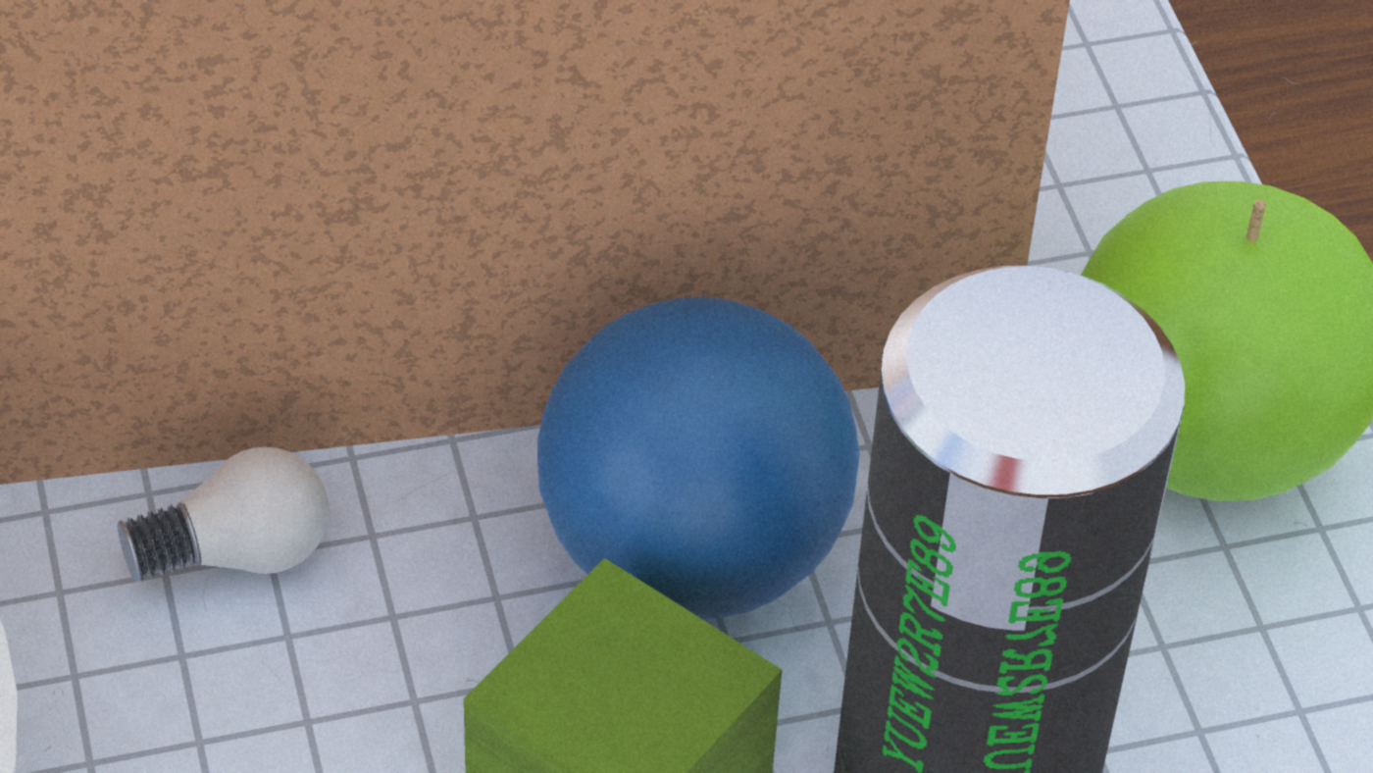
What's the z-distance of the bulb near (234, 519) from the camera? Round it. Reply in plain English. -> The range from the camera to the bulb near (234, 519) is 71 centimetres.
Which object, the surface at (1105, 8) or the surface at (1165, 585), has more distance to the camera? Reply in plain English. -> Of the two, the surface at (1105, 8) and the surface at (1165, 585), the farther is the surface at (1105, 8).
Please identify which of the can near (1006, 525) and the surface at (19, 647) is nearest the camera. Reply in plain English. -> Comparing the can near (1006, 525) and the surface at (19, 647), the smaller distance from the camera belongs to the can near (1006, 525).
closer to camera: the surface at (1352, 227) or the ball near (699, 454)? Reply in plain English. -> In the depth comparison of the surface at (1352, 227) and the ball near (699, 454), the closer one is the ball near (699, 454).
